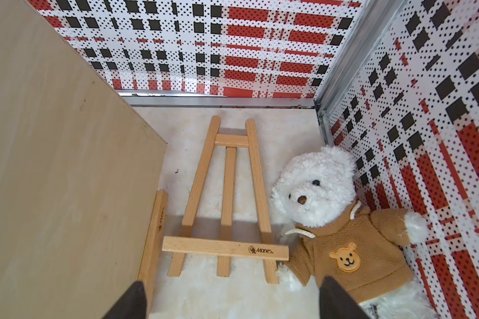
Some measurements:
The lateral offset of the easel located at (181, 244) from the gripper fingertips is 72 mm to the left.
Seen from the camera, the teddy bear located at (348, 241) lies at a depth of 362 mm.
In the pointing direction, the distance still to close between the jaws and the easel located at (181, 244) is 222 mm.
